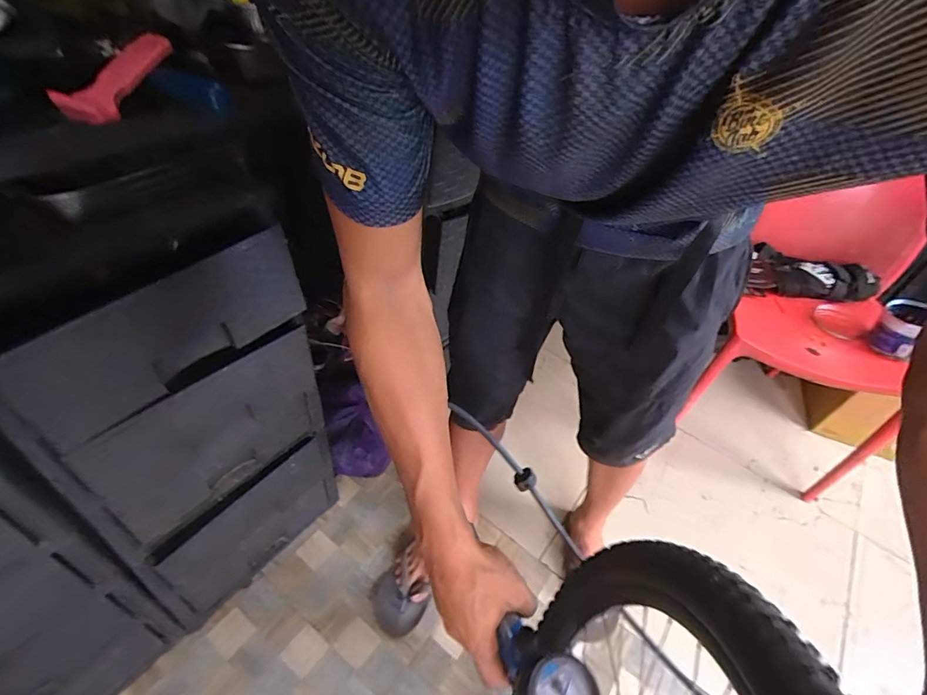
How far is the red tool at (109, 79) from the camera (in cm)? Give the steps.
Edges: (60, 111), (172, 46)
Real size across the view ≈ 11.9 cm
Size in the image = sqrt((172 - 60)^2 + (111 - 46)^2) = 129 px
Focal length ≈ 450 px
Depth = focal length * real size / size in the image = 450 * 11.9 / 129 = 41.5 cm
